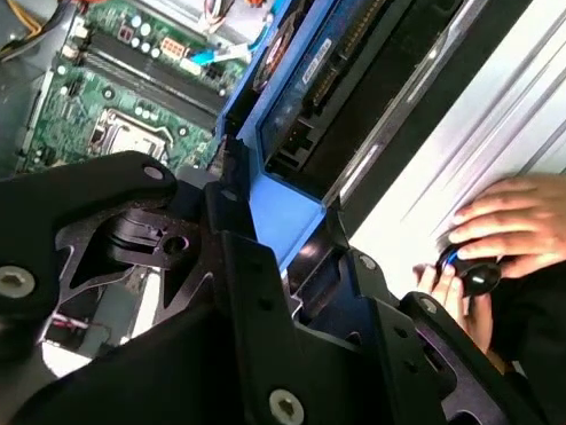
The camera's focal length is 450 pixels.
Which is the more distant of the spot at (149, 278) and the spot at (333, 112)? The spot at (149, 278)
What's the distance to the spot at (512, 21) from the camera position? ~9.7 inches
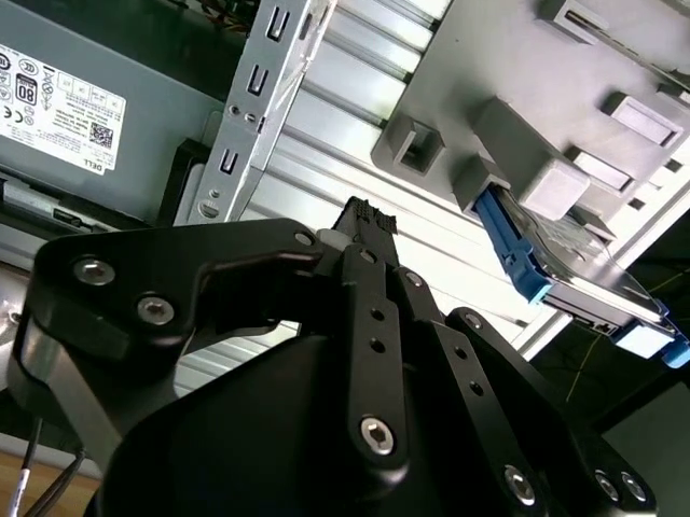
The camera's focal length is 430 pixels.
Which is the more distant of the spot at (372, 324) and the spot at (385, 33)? The spot at (385, 33)
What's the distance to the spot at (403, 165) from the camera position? ~12.6 inches
